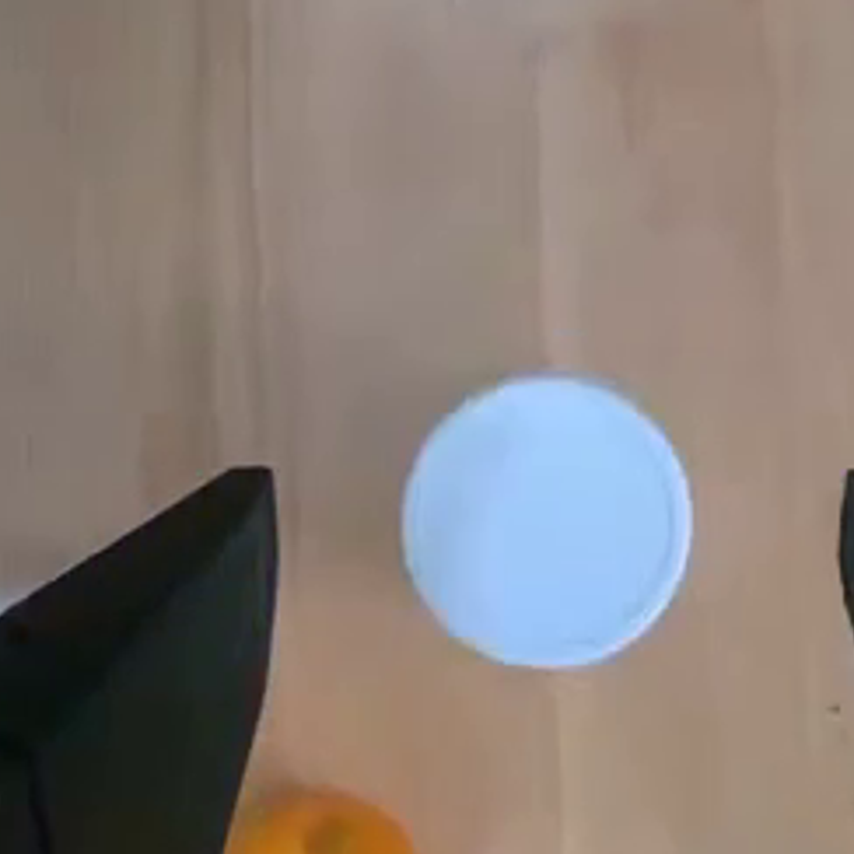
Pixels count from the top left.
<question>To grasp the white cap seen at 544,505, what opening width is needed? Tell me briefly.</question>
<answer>The real-world width of the white cap seen at 544,505 is close to 3.4cm.</answer>
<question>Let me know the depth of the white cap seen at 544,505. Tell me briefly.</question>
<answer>The distance from the camera to the white cap seen at 544,505 is 13.6cm.</answer>
